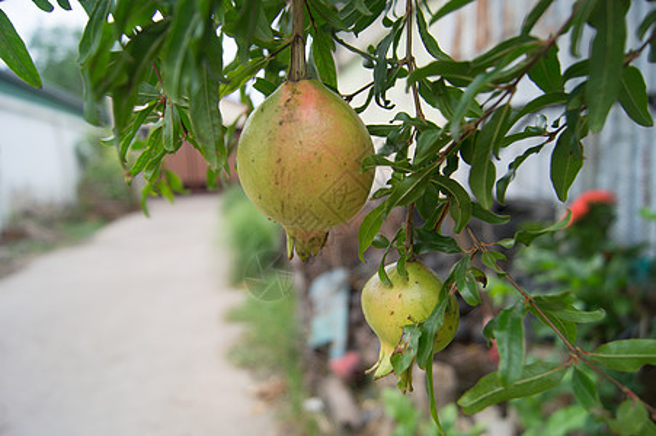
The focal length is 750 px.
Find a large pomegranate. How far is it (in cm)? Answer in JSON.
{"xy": [304, 162], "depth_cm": 43.1}
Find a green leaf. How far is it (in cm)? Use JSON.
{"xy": [517, 390], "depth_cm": 45.2}
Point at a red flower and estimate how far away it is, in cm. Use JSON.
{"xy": [588, 201], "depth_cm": 118.9}
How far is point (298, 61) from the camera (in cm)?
44.8
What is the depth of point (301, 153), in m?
0.431
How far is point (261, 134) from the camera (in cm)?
43.6
